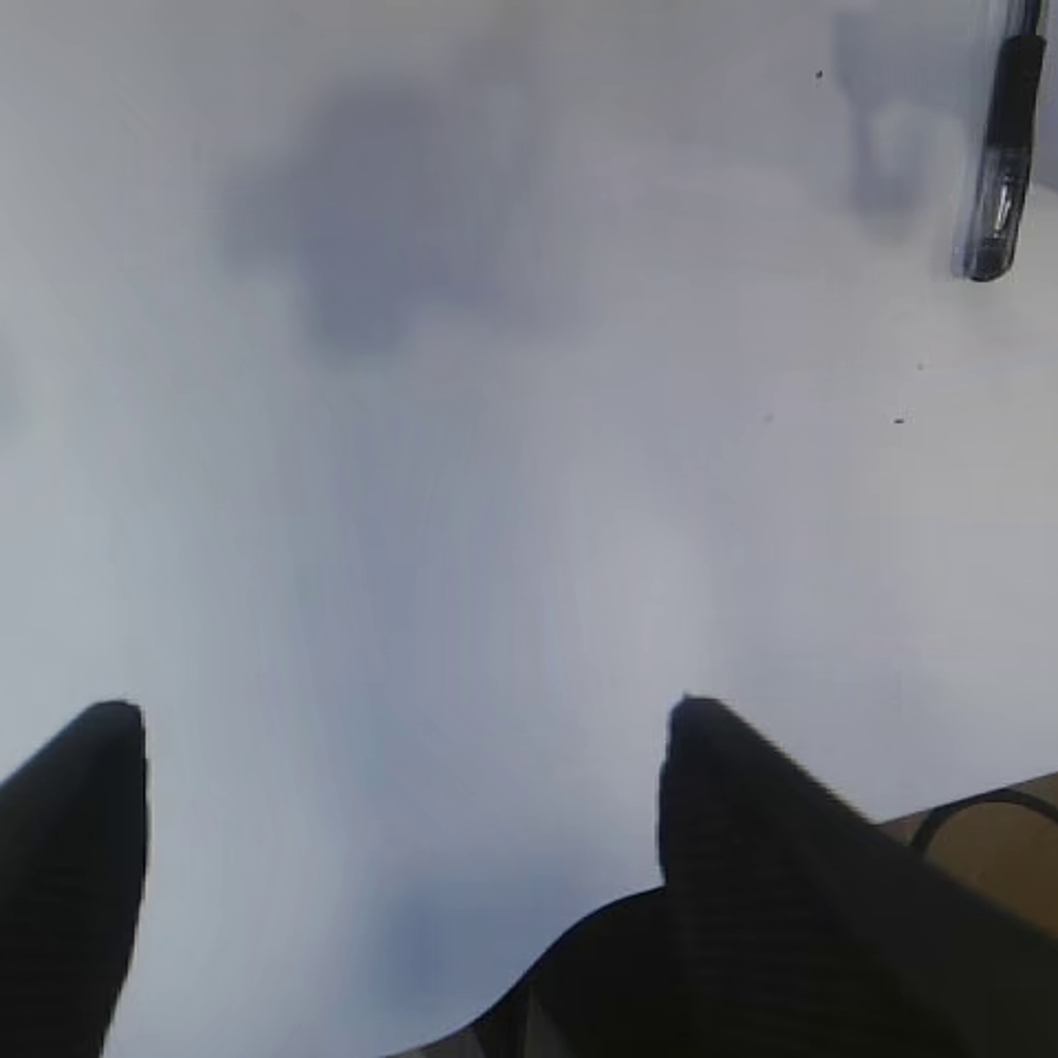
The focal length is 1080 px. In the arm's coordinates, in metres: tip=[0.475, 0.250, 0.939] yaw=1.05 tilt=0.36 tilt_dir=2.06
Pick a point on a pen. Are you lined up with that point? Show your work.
Pen: at (1006, 166)
Spot straight below the gripper: (274, 575)
Gap right in the image ≈ 0.205 m
Gap up in the image ≈ 0.113 m
Image right, in the arm's axes = (cos(yaw), sin(yaw)) = (cos(1.05), sin(1.05)) = (0.498, 0.867)
Image up, in the arm's axes = (-sin(yaw), cos(yaw)) = (-0.867, 0.498)
Move = gap right · image right + gap up · image up = 0.205 · (0.498, 0.867) + 0.113 · (-0.867, 0.498) = (0.004, 0.234) m
New position = tip + move = (0.475, 0.250) + (0.004, 0.234) = (0.479, 0.484) m
Length of the move = √(0.004² + 0.234²) = 0.234 m
Lined up (within 0.02 m)? 0.234 ≥ 0.02, so no
